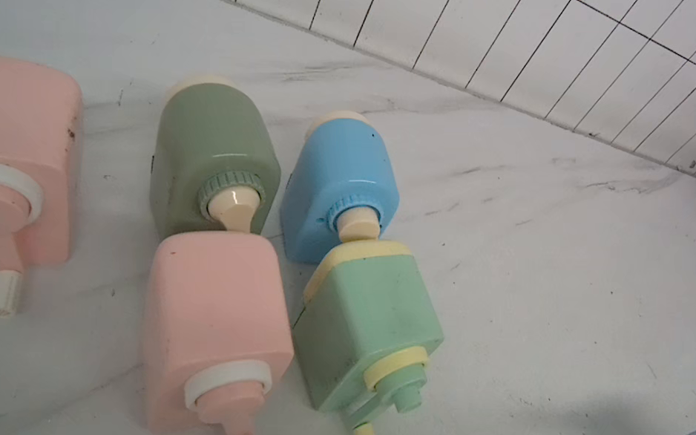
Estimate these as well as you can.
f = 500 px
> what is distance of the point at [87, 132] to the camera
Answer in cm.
35.0 centimetres
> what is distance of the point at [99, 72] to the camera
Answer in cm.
38.4 centimetres
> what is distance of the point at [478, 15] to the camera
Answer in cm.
55.1 centimetres
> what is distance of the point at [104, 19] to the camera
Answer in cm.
41.7 centimetres
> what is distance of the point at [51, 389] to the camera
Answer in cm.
25.6 centimetres
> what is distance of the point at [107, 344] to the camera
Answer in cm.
27.6 centimetres
